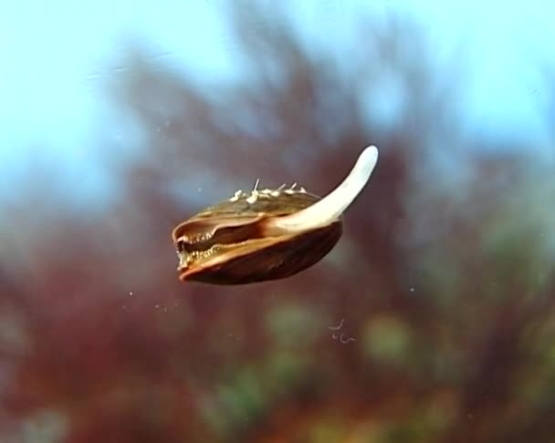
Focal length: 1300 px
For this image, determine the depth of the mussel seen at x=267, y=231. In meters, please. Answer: about 0.151 meters
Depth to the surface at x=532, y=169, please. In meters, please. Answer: about 0.192 meters
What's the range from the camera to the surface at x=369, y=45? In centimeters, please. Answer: about 19.1 centimeters
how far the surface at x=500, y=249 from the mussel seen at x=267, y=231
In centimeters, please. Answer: about 5.3 centimeters
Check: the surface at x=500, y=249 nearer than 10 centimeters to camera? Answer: no
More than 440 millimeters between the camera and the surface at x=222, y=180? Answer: no
